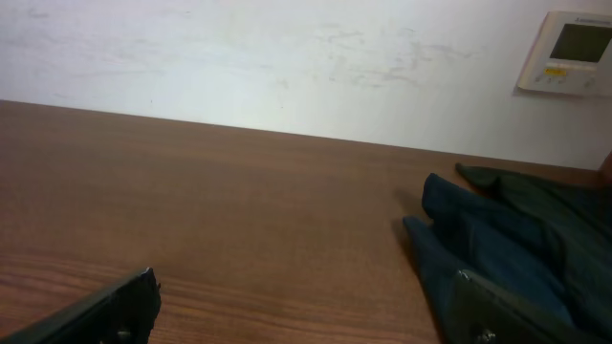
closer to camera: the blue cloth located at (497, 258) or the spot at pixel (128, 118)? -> the blue cloth located at (497, 258)
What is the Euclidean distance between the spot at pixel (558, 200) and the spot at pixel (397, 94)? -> 30.6 centimeters
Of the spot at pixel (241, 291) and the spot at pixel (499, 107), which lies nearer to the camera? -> the spot at pixel (241, 291)
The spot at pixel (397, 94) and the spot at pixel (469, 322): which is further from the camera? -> the spot at pixel (397, 94)
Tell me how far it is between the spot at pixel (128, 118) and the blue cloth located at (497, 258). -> 65.9 centimeters
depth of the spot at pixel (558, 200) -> 46.4 centimeters
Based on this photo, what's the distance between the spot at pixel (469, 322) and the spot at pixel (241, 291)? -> 24.5 centimeters
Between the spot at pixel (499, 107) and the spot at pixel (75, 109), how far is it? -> 84.5 centimeters
